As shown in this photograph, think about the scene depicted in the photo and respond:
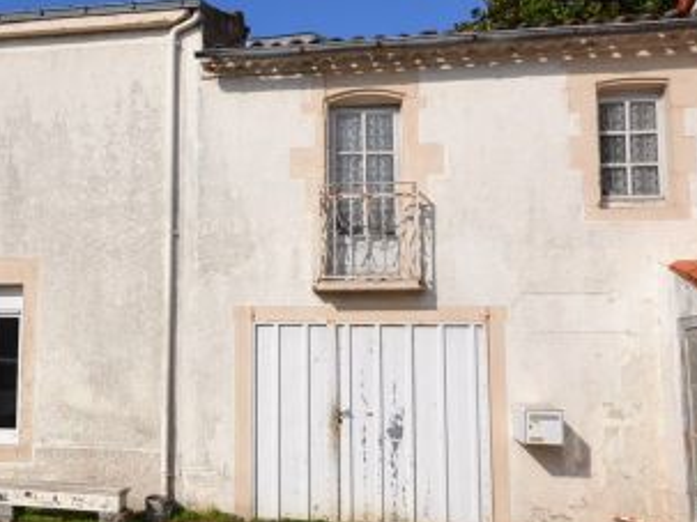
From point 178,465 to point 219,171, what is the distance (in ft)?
9.82

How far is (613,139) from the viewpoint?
8.88 meters

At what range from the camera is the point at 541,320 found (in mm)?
8453

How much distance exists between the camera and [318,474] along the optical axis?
8.31 meters

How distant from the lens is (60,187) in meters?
8.79

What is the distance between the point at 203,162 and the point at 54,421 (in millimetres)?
3087

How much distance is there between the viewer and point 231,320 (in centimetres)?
852

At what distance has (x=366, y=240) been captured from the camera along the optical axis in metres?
8.68

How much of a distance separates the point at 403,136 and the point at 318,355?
231 cm

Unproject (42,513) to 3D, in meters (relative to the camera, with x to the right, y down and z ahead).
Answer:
(-2.97, 2.49, 8.02)

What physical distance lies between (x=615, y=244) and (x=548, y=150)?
3.45 feet

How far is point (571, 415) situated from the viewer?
8.34m

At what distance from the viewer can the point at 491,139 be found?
8685mm

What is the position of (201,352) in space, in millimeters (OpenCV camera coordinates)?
(-1472, 920, 8504)

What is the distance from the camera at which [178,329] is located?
336 inches

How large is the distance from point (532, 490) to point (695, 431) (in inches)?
56.3

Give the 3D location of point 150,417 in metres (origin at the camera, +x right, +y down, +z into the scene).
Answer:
(-1.97, 1.57, 8.41)

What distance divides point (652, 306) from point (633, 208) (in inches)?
36.2
